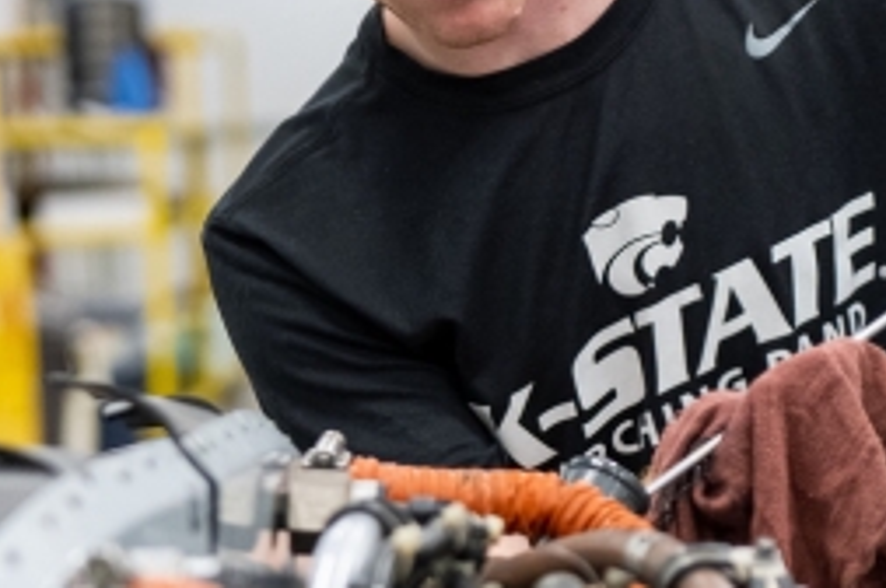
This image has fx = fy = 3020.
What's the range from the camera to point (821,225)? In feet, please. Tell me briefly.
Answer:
Close to 5.9 feet.
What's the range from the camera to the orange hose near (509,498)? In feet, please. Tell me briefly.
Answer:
Close to 4.9 feet.
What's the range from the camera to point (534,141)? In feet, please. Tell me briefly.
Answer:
Close to 5.8 feet.
